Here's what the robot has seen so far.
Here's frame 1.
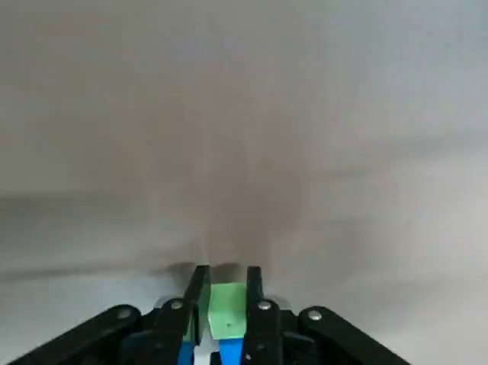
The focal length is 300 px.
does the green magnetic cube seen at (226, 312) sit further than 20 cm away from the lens No.
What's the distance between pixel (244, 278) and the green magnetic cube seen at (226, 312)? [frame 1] Just about 3.4 cm.
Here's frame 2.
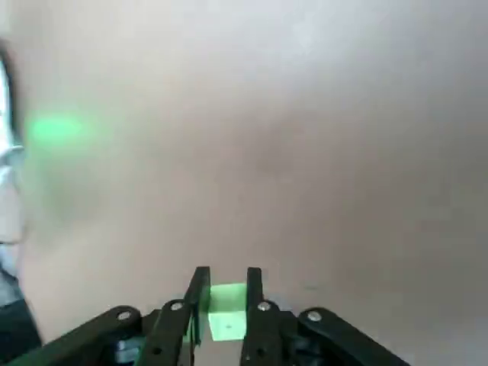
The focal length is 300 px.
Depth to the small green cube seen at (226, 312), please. Around 14.4 cm.
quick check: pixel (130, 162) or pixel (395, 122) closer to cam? I'd say pixel (395, 122).
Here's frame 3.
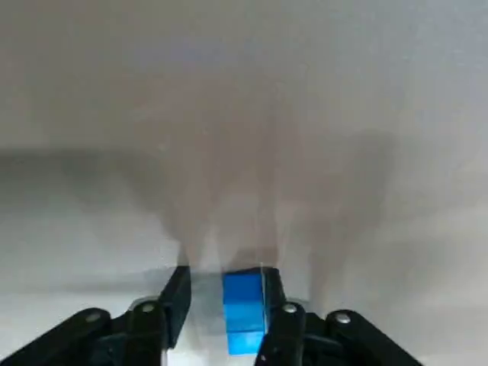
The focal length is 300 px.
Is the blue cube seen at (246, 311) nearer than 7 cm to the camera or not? No.
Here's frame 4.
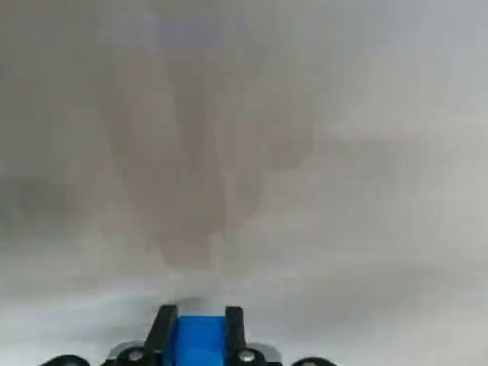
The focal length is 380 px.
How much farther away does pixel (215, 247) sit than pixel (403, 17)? About 2.8 cm further away.
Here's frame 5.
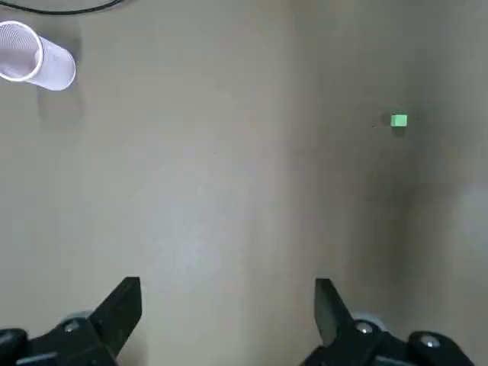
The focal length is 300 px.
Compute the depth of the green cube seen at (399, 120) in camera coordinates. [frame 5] 54.2 cm, roughly.
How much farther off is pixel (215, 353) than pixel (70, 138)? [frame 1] Pixel (215, 353) is 2.4 cm farther back.
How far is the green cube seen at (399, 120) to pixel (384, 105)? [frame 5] Just about 4.0 cm.
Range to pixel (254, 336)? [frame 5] Depth: 62.1 cm.
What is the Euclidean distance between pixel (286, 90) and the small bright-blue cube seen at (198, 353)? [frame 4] ~9.7 cm
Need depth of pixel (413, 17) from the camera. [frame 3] The depth is 10.5 cm.
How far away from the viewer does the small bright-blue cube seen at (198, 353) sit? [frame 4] The depth is 12.7 cm.
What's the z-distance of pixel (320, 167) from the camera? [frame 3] 13.0 cm, roughly.
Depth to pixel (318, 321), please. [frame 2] 9.9 cm or so.
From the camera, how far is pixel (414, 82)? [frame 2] I'd say 16.3 cm.
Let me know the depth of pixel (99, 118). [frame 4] Estimated at 12.9 cm.
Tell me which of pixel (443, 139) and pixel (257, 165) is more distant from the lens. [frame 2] Pixel (257, 165) is deeper.
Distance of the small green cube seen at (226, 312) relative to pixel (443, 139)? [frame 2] Roughly 14.7 cm.
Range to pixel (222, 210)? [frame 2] The camera is 24.7 cm from pixel (222, 210).
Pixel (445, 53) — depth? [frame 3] That's 11.1 cm.
